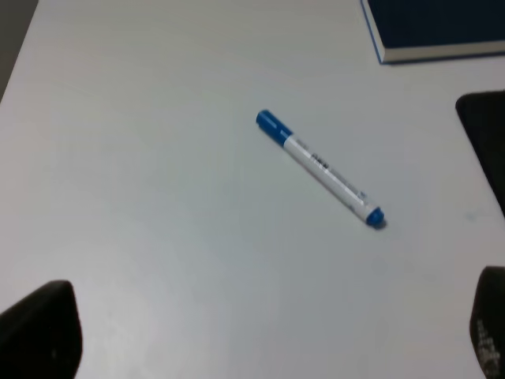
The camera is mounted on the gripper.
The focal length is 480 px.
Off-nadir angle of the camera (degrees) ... 31
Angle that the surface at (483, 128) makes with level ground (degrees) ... 1
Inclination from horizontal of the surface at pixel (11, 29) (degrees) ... 1
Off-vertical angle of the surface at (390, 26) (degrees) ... 89
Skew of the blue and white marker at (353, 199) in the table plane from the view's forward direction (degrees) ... 41
